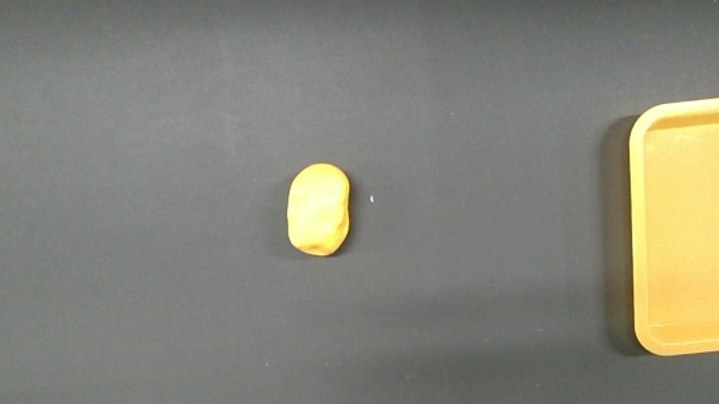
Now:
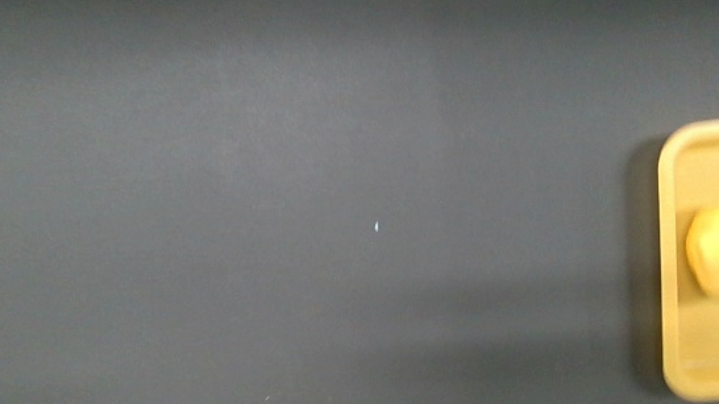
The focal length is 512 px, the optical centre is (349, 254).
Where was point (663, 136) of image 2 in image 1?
[634, 116]
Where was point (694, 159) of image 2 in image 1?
[661, 137]
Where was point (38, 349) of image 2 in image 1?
[40, 319]
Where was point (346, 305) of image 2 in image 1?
[343, 274]
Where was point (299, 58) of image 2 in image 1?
[299, 38]
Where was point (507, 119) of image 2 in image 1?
[493, 99]
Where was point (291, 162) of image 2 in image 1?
[291, 137]
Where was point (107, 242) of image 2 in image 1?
[110, 214]
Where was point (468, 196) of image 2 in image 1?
[457, 171]
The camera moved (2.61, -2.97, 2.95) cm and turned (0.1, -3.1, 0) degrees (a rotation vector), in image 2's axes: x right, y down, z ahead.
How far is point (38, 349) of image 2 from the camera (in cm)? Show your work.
In image 1: (40, 319)
Lens distortion: small
Corrected for the turn = (40, 319) rotated by (-0.1, 3.1, 0) degrees = (77, 318)
Parallax in x = 77 - 38 = 39 px
Pixels from centre = 77 - 349 = -272 px
Depth = (focal length · move right - pixels from centre · move ahead) / parallax = (512 · 2.61 - (-272) · 2.95) / 39 = (1336.32 - (-802.4)) / 39 = 2138.72 / 39 = 54.8 cm
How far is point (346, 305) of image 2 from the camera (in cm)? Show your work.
In image 1: (343, 274)
Lens distortion: small
Corrected for the turn = (343, 274) rotated by (-0.1, 3.1, 0) degrees = (371, 275)
Parallax in y = 275 - 305 = -30 px
Pixels from centre = 275 - 254 = 21 px
Depth = (focal length · move down - pixels from centre · move ahead) / parallax = (512 · (-2.97) - 21 · 2.95) / (-30) = (-1520.64 - 61.95) / (-30) = -1582.59 / (-30) = 52.8 cm
